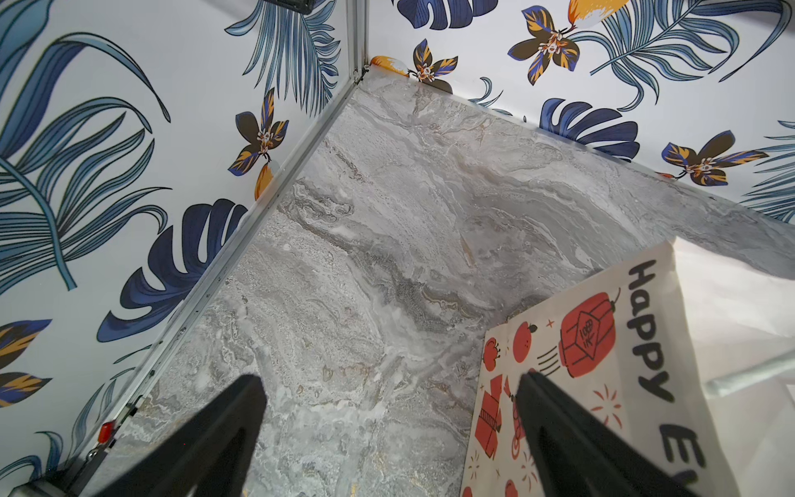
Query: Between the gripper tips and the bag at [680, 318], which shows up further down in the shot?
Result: the gripper tips
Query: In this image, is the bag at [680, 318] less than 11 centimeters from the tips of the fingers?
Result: no
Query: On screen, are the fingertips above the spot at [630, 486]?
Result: yes
